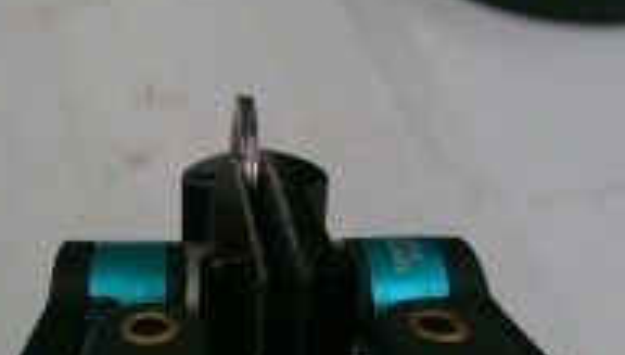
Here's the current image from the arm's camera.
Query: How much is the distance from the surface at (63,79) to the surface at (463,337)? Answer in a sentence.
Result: The surface at (63,79) and the surface at (463,337) are 229 millimeters apart.
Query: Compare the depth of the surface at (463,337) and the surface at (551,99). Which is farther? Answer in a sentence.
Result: Of the surface at (463,337) and the surface at (551,99), the camera is farther from the surface at (551,99).
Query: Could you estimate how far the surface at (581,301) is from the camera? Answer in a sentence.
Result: The z-distance from the camera to the surface at (581,301) is 219 millimeters.
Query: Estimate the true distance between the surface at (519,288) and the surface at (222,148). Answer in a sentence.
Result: The distance from the surface at (519,288) to the surface at (222,148) is 104 millimeters.
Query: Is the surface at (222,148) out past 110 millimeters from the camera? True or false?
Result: true
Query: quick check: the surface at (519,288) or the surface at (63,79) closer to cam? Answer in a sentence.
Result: From the camera's viewpoint, the closer of the surface at (519,288) and the surface at (63,79) is the surface at (519,288).
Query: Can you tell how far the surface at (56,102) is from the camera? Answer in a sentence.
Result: Along the camera's viewing axis, the surface at (56,102) is 258 millimeters out.
